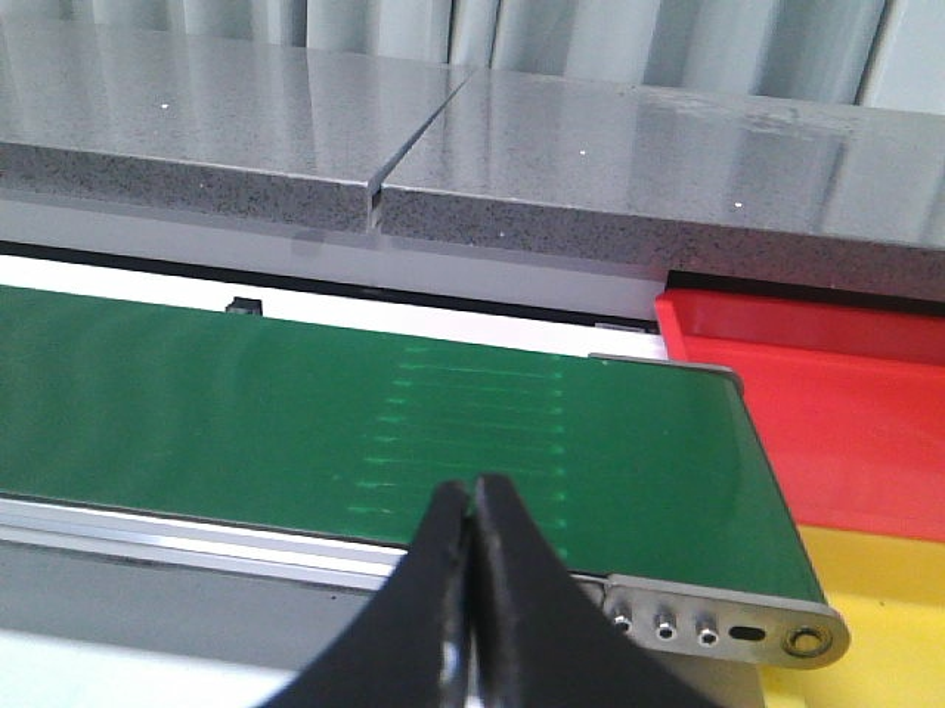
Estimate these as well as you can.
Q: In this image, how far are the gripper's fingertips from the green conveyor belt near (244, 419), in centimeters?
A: about 21.6cm
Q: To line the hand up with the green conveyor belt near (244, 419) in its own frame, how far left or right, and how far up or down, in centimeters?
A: 9.7cm to the left / 7.0cm down
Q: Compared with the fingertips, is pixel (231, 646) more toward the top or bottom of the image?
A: bottom
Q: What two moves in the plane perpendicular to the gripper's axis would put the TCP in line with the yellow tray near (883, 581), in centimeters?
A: 18.6cm to the right / 14.8cm down
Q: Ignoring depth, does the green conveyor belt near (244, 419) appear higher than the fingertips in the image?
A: yes
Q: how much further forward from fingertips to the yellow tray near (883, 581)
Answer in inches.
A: about 6.6in
